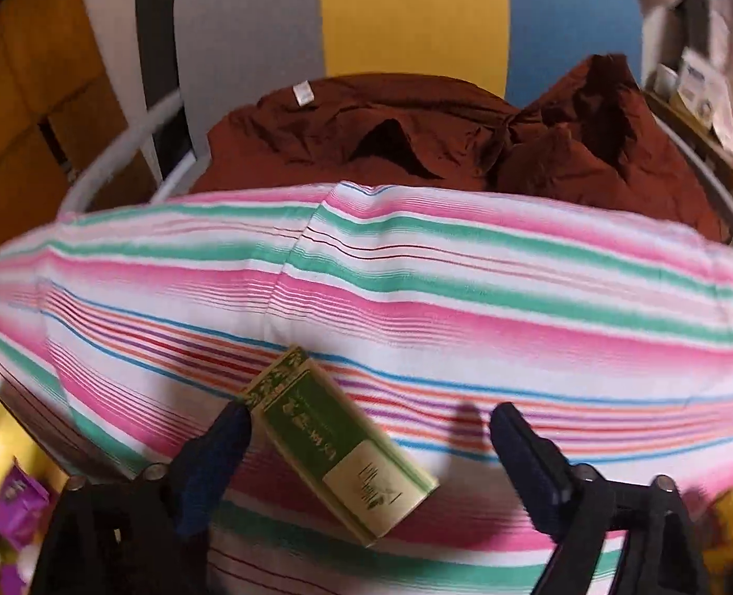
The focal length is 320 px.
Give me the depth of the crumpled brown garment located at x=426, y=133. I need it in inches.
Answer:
20.8 inches
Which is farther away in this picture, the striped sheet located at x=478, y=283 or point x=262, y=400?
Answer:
The striped sheet located at x=478, y=283
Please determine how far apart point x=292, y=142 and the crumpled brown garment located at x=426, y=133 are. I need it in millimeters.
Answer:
246 millimeters
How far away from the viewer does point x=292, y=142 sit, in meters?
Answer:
0.537 meters
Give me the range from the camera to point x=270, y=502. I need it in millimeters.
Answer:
109 millimeters
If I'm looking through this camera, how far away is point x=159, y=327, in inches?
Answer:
6.4 inches
